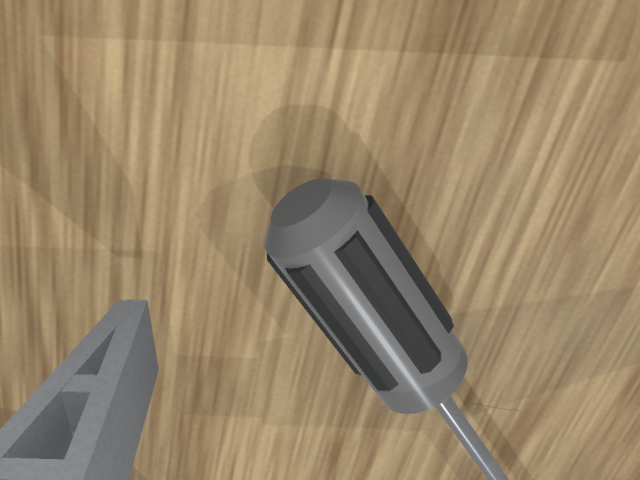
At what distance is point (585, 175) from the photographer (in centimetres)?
11.7

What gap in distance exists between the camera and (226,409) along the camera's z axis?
0.15 m

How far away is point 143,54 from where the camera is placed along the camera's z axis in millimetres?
110

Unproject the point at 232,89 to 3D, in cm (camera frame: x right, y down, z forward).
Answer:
(-1.2, -2.1, 11.2)

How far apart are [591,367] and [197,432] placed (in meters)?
0.07

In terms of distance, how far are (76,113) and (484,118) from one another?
0.06 metres

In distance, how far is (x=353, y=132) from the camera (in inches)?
4.53

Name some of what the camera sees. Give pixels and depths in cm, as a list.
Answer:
- screwdriver (374, 305): 11.3 cm

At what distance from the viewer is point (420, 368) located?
120mm

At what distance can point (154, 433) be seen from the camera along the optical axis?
0.517 feet

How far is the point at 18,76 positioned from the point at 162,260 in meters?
0.04

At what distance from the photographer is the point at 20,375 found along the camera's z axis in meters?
0.15

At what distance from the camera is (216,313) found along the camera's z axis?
138 mm

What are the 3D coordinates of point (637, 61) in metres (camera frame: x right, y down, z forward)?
(0.042, -0.024, 0.106)
